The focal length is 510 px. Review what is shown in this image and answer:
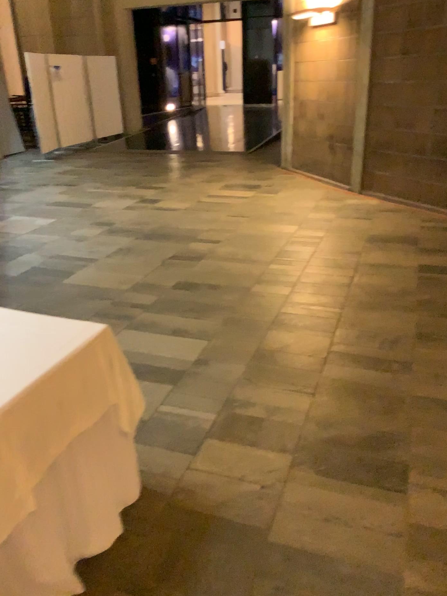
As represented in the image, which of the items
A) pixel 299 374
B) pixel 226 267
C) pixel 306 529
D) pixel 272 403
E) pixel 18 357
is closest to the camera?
pixel 18 357

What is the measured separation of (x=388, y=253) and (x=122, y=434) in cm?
325

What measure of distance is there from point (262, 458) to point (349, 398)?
0.62 meters

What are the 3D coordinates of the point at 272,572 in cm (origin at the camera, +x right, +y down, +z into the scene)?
(16, 89, 168)

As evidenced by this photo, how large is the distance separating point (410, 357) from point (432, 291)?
39.5 inches

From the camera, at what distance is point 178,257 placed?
14.8 feet

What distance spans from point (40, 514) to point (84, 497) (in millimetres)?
208

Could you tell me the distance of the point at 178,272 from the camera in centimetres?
420

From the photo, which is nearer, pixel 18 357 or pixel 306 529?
pixel 18 357

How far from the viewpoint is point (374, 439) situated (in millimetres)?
2259

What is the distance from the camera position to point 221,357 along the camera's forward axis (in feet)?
9.69

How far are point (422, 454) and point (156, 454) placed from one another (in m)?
1.13

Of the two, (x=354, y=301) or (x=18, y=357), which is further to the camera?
(x=354, y=301)

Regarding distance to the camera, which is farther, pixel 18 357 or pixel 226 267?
pixel 226 267

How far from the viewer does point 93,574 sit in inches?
66.5

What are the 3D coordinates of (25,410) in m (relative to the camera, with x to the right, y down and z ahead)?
(-0.54, 0.31, 1.40)

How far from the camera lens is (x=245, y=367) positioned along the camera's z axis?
2.85 m

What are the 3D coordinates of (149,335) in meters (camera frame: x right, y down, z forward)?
(-0.47, 0.24, 3.23)

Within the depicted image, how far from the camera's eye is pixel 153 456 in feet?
7.21

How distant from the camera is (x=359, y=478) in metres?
2.05

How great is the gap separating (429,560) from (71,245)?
13.3 ft

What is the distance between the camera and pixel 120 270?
4293 millimetres

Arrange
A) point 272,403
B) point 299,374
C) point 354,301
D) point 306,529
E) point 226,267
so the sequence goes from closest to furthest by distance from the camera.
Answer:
point 306,529 < point 272,403 < point 299,374 < point 354,301 < point 226,267
